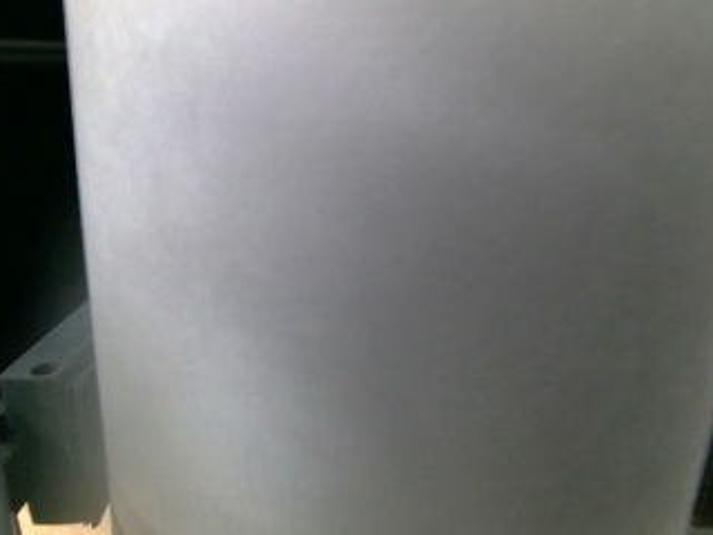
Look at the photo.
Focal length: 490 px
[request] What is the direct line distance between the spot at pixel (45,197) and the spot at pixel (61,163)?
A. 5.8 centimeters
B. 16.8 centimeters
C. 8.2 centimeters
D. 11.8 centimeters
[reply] C
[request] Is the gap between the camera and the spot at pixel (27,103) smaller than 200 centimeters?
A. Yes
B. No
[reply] A
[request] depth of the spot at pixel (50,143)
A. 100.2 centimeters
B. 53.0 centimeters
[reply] A
